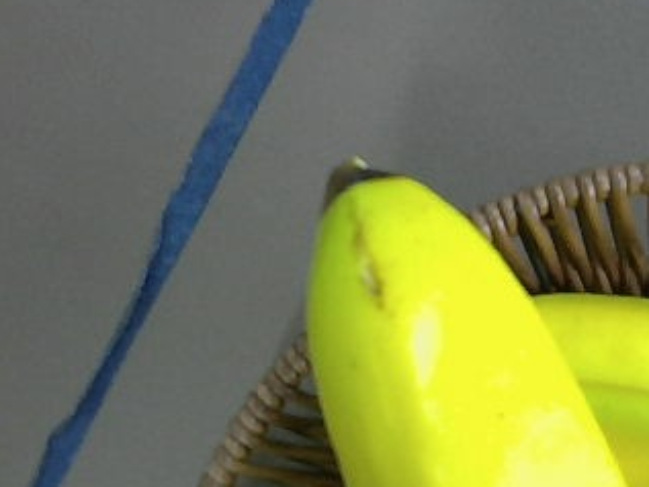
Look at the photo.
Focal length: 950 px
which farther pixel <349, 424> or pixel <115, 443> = pixel <115, 443>
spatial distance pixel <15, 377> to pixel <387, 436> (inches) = 6.3
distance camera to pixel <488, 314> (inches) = 5.3
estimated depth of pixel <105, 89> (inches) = 10.2
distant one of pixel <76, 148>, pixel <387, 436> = pixel <76, 148>
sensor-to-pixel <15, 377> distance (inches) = 10.3
